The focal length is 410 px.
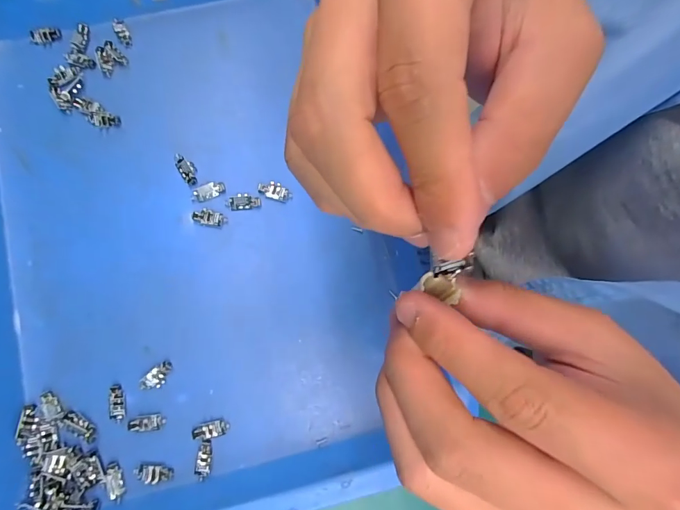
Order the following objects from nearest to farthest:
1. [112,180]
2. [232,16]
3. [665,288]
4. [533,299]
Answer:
1. [533,299]
2. [665,288]
3. [112,180]
4. [232,16]

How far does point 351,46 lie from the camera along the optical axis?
107 millimetres

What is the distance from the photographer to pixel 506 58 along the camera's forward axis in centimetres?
12.3

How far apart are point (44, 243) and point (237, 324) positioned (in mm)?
164

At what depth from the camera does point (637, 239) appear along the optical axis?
0.248 metres

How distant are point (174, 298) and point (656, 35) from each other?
0.331 metres

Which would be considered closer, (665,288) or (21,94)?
(665,288)

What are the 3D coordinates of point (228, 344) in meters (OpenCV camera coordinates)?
(-0.085, 0.067, 0.302)

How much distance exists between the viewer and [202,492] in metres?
0.276

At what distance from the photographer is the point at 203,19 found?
353 millimetres

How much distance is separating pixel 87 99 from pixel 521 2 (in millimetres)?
336

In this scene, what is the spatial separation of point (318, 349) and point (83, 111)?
0.895 ft

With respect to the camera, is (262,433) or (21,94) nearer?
(262,433)

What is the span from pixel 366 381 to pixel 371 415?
2.5 centimetres

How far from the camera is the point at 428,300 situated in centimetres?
13.2

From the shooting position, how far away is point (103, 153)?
31.8 centimetres

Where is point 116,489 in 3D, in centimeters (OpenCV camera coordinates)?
(-15.8, 16.5, 27.7)

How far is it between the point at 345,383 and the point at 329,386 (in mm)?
12

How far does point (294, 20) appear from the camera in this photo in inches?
14.15

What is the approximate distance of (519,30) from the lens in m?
0.119

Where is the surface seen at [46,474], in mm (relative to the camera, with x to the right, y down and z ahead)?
(-205, 153, 270)

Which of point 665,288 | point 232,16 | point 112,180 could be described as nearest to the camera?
point 665,288

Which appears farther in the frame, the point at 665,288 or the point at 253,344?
the point at 253,344
